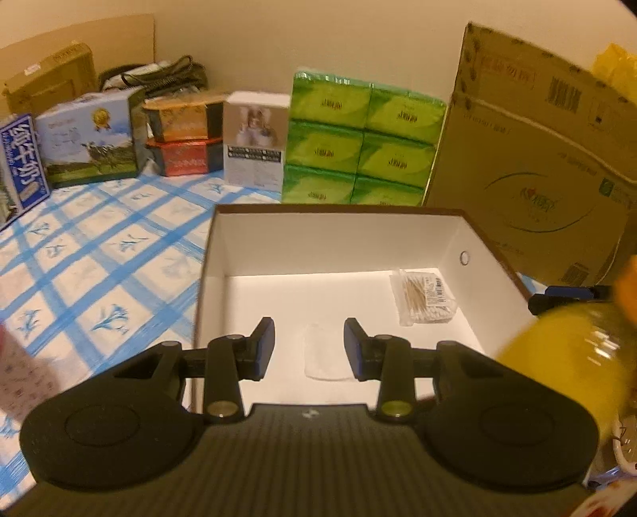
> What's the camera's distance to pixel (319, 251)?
Approximately 15.8 in.
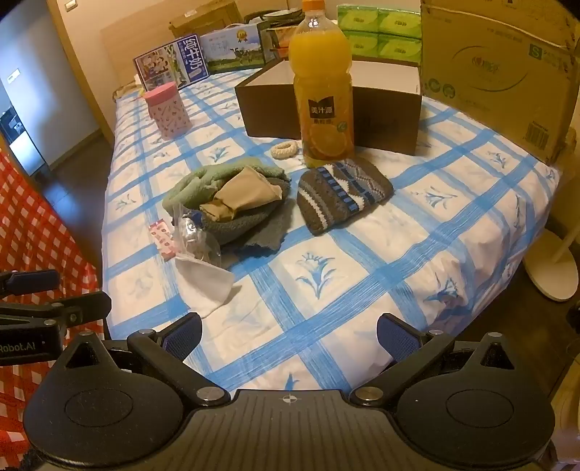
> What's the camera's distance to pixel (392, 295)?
Approximately 10.7 in.
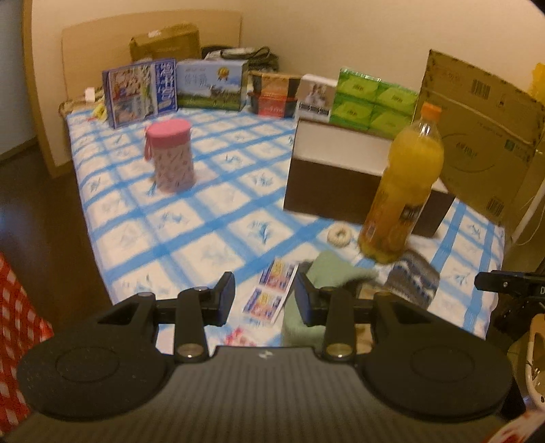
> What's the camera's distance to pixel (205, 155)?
Approximately 25.6 in.
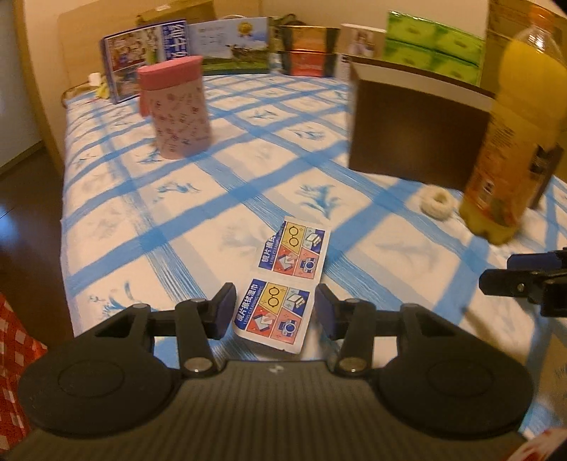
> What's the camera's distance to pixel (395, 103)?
Approximately 9.8 in.
